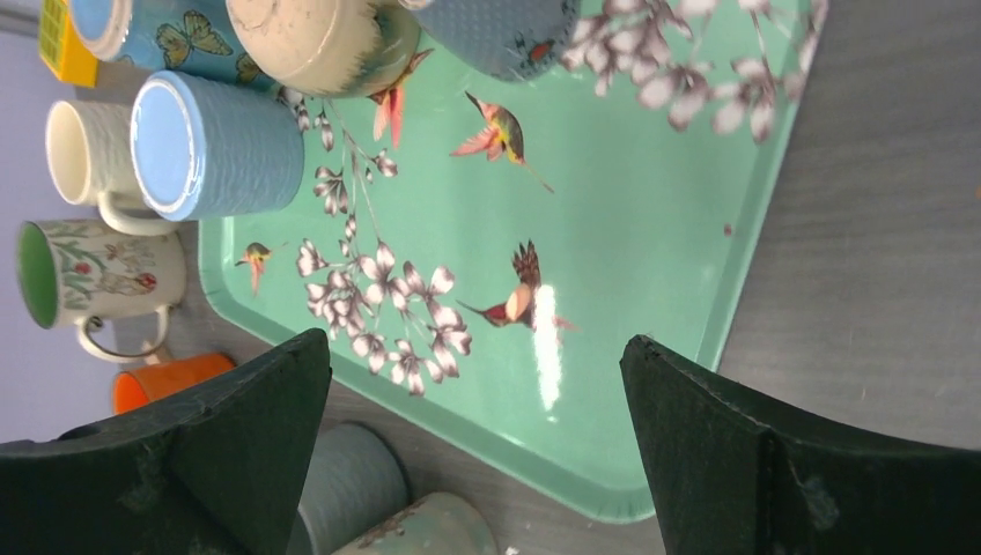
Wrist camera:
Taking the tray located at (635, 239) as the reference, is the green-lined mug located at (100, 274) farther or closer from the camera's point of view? Farther
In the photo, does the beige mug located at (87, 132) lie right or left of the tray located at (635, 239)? Left
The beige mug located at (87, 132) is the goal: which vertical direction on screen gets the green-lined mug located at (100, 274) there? Up
